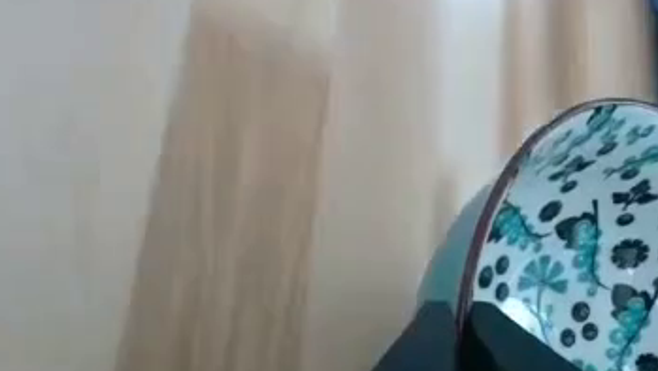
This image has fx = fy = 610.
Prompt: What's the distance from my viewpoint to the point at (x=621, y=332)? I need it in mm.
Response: I'd estimate 150 mm.

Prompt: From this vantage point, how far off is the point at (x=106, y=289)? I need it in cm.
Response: Roughly 14.6 cm from the viewpoint.

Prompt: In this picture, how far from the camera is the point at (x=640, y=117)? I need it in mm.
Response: The depth is 131 mm.

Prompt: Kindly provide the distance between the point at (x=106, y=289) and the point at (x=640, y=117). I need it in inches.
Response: That's roughly 5.0 in.

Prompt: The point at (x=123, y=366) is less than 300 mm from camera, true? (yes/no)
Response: Yes

